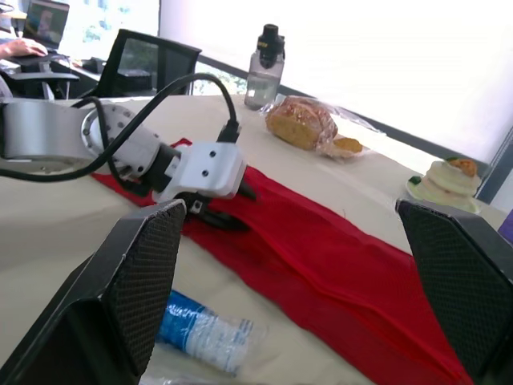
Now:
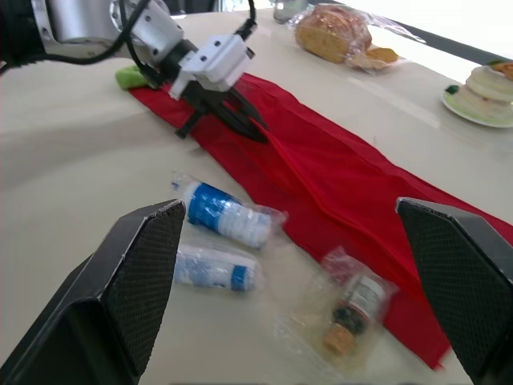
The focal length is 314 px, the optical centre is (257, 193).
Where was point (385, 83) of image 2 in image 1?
[353, 171]
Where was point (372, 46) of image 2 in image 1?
[338, 136]
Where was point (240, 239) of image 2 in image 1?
[212, 362]
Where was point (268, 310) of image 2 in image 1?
out of view
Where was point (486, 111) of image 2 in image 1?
[449, 202]
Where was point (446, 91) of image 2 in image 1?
[410, 181]
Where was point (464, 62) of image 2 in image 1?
[419, 152]
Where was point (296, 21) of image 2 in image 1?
[268, 109]
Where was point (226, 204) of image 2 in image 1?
[197, 318]
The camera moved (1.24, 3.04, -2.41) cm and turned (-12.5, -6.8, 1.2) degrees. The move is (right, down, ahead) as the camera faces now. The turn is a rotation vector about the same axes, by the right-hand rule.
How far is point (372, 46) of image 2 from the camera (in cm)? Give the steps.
Match in image 1: (338, 136)
Lens distortion: small
With the camera's turn undone = (338, 136) rotated by (12.5, 6.8, -1.2) degrees = (384, 55)
Disparity in x = 384 − 372 = 12 px
Pixels from centre = 384 − 257 = 127 px
Depth = (focal length × move right − pixels from centre × move ahead) / disparity = (314 × 1.24 − 127 × (-2.41)) / 12 = (389.36 − (-306.07)) / 12 = 695.43 / 12 = 58.0 cm
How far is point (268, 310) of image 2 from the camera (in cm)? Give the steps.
Match in image 1: out of view, so can't triangulate
Depth ≈ 23.0 cm
